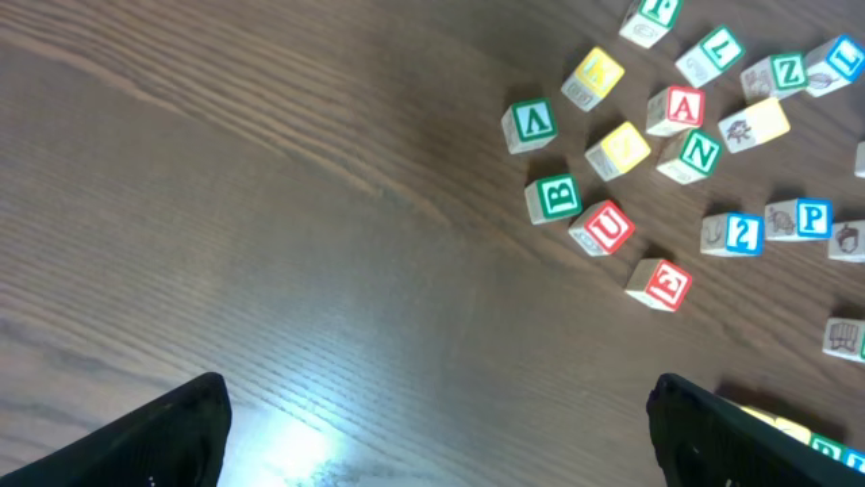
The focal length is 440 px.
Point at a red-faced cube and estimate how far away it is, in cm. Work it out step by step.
Location: (602, 229)
Edge pixels: (583, 248), (621, 209)
Apparent span = √((621 − 583)² + (248 − 209)²) = 54 px
True span ≈ 4.0 cm
Depth = focal length × true span / apparent span = 440 × 4.0 / 54 = 32.6 cm
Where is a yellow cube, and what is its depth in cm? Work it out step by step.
Location: (599, 73)
Edge pixels: (584, 60), (614, 86)
Apparent span = √((614 − 584)² + (86 − 60)²) = 40 px
True span ≈ 3.0 cm
Depth = focal length × true span / apparent span = 440 × 3.0 / 40 = 33.0 cm
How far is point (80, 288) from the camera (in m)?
0.318
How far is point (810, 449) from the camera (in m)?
0.063
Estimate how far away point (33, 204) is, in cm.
31.9
